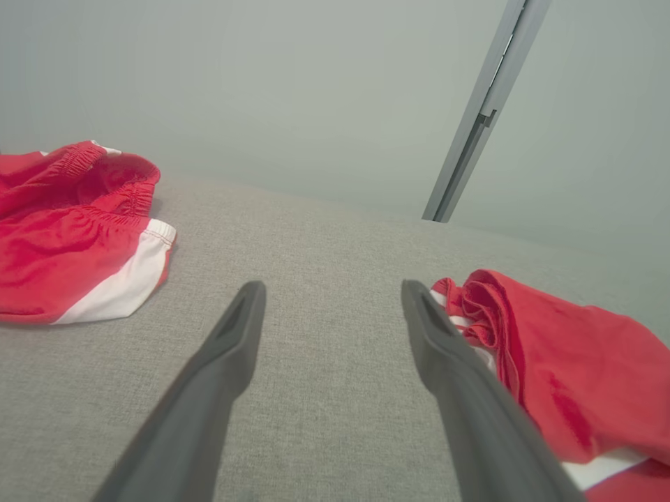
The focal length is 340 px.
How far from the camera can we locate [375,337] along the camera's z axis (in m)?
0.261

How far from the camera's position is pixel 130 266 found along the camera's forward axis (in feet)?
0.813

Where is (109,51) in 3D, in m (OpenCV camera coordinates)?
(-0.406, -0.359, 0.600)

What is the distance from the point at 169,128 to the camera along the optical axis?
67.8 centimetres

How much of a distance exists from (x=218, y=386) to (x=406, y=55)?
0.681 m

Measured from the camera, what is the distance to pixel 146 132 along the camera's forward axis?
2.234 feet

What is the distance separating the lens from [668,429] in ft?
0.683

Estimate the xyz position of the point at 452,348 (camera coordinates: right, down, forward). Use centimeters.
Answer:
(2.6, 2.2, 7.8)

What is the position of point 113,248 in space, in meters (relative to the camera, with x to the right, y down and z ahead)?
(-0.164, -0.002, 0.255)

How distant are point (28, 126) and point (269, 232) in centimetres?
67.7

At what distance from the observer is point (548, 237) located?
0.820 meters

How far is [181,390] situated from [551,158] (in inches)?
33.13

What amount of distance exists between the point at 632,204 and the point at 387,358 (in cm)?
84.9

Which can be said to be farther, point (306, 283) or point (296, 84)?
point (296, 84)

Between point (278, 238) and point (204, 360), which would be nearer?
point (204, 360)

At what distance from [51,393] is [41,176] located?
7.38 inches

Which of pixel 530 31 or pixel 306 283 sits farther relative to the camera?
pixel 530 31

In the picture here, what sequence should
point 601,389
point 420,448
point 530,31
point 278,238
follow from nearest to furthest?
point 420,448 < point 601,389 < point 278,238 < point 530,31

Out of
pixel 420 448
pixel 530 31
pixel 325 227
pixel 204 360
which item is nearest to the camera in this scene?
pixel 204 360

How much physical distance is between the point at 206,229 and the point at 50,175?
131mm

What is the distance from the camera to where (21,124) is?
26.36 inches

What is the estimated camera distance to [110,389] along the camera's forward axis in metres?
0.189

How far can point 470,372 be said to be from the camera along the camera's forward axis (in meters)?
0.072
